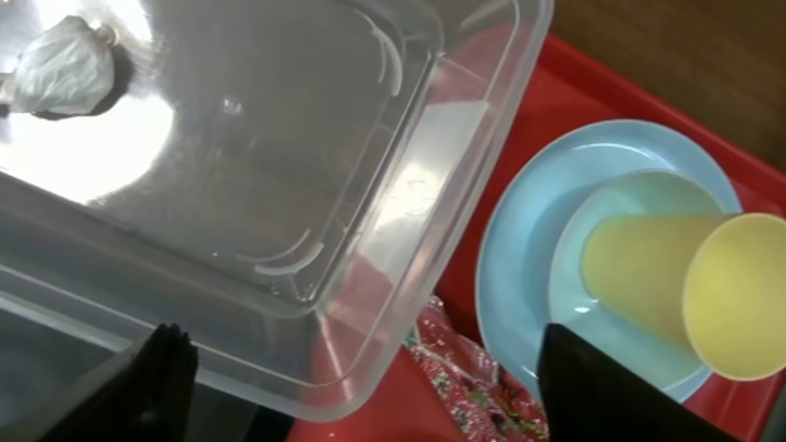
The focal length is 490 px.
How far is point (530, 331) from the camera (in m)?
0.291
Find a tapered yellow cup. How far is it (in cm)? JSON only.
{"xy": [709, 279], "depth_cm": 25.2}
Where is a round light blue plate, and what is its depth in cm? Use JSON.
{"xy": [609, 149], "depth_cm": 28.8}
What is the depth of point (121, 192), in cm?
24.7
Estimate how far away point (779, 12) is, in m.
0.327
